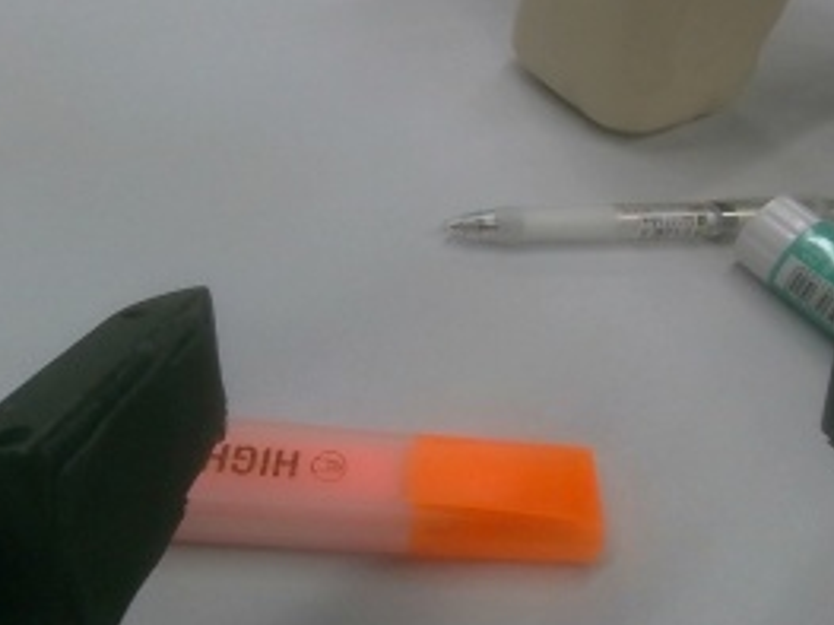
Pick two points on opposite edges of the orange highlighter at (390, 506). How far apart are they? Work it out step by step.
Physical size ≈ 2.4 cm
Edges: (387, 555), (395, 434)
Size in pixels = √((395 - 387)² + (555 - 434)²) = 121 px
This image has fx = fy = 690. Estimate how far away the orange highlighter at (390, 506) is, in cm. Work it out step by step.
Depth = focal length × physical size / size in pixels = 690 × 2.4 / 121 = 13.7 cm
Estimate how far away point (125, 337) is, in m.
0.076
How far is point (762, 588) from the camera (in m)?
0.149
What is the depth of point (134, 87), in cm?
25.2
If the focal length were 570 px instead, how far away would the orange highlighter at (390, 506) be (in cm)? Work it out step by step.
Depth = focal length × physical size / size in pixels = 570 × 2.4 / 121 = 11.3 cm
